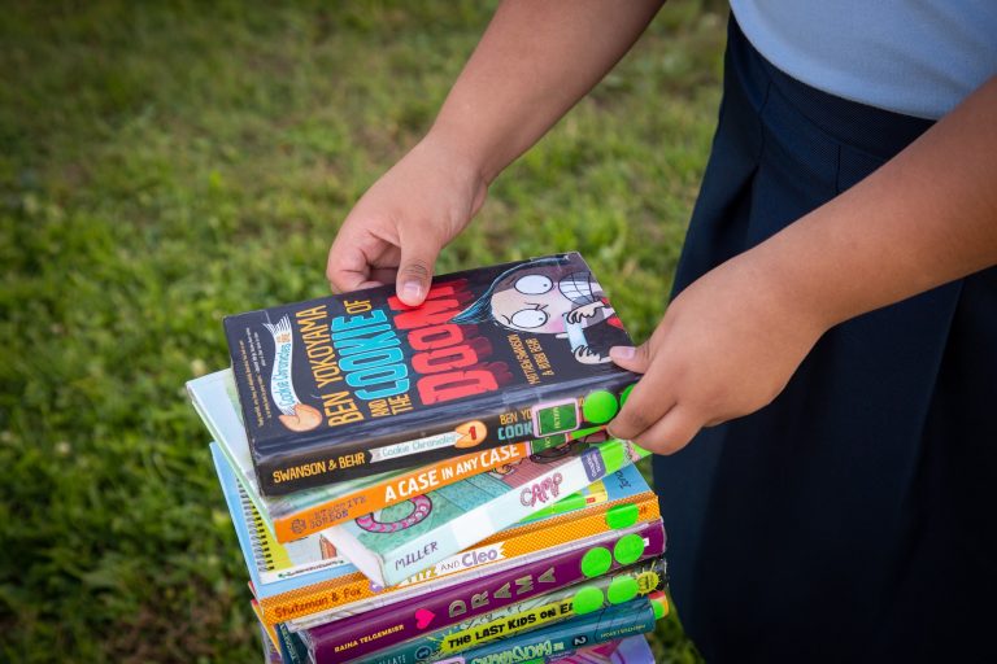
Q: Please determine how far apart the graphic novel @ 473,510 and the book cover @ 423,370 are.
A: 7.8 cm.
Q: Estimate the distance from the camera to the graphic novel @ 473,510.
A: 78.4 cm.
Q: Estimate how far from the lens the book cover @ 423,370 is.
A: 80.2 cm.
